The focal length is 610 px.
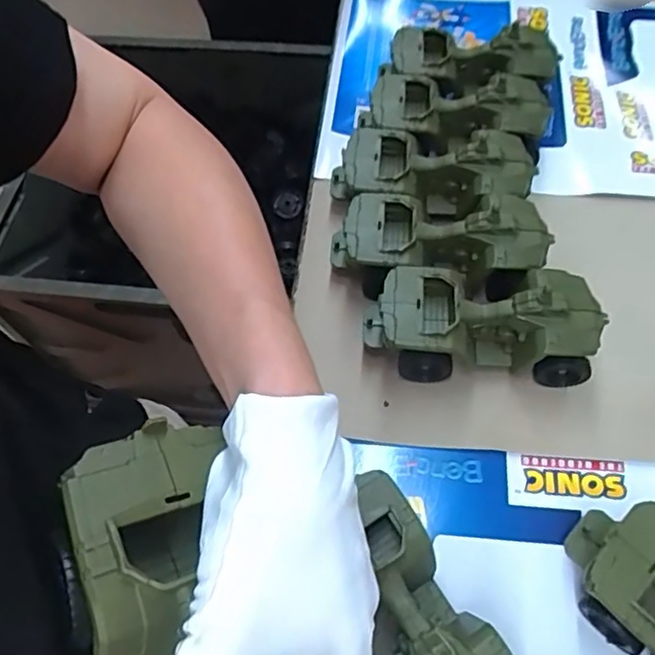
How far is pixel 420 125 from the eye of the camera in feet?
1.942

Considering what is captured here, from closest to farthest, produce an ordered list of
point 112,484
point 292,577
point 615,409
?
1. point 292,577
2. point 112,484
3. point 615,409

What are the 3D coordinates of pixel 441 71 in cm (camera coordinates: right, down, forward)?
(11.9, -26.7, 62.3)

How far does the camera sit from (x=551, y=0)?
2.500 feet

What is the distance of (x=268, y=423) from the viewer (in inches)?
8.92

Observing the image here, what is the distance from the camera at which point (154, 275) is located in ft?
1.045

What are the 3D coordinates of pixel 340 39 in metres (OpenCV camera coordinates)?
(0.017, -0.368, 0.766)

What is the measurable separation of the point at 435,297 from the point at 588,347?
0.423ft

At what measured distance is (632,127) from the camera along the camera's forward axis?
0.654 meters

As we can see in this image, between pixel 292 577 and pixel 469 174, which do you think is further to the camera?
pixel 469 174

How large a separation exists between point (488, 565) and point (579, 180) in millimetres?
396

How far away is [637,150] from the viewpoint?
0.646m

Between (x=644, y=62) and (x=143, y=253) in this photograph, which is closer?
(x=143, y=253)

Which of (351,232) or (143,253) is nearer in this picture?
(143,253)

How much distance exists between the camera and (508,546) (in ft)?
1.537

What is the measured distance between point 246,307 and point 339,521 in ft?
0.307

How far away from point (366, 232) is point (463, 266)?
9.4cm

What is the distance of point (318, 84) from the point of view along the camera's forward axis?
850mm

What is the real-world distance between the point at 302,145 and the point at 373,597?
2.664 feet

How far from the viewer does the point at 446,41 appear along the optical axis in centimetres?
64.5

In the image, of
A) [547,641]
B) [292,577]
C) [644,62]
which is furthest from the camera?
[644,62]

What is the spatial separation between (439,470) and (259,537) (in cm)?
30.5

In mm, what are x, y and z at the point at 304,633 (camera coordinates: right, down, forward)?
(-8, 106, 217)
